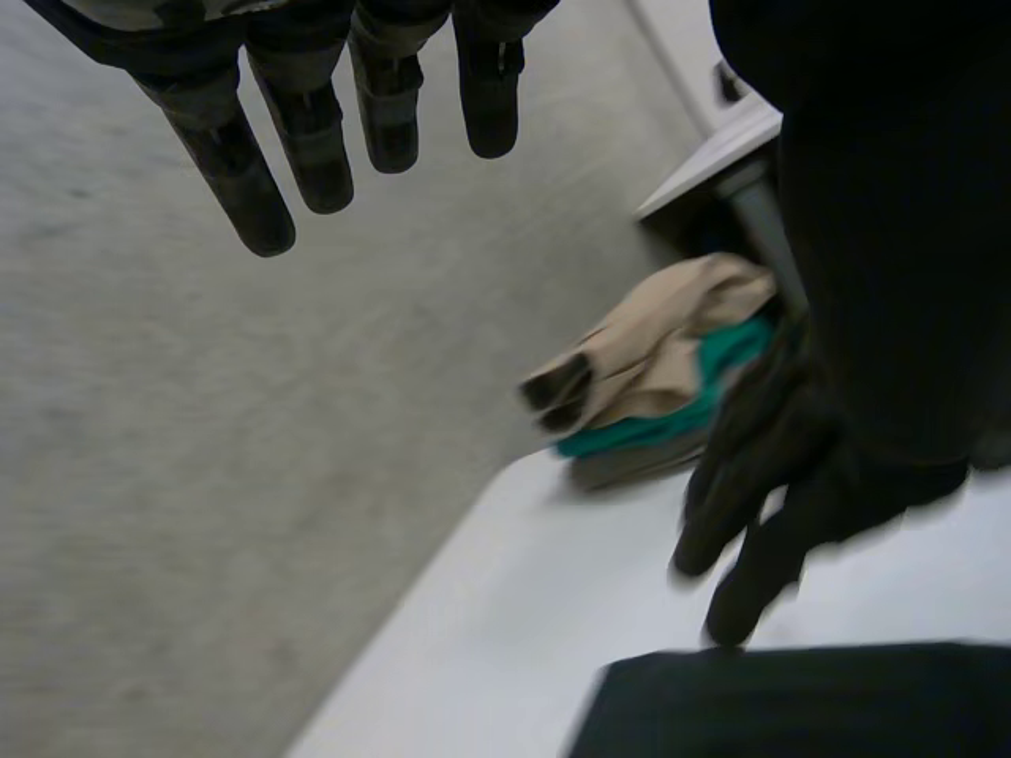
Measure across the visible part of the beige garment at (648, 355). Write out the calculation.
Actual span ≈ 26.3 cm
Opposite edges: (559, 431), (756, 265)
Span in the image = √((756 − 559)² + (431 − 265)²) = 258 px
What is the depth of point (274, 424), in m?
0.74
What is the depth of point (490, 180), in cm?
126.2
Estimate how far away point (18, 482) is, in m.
0.55
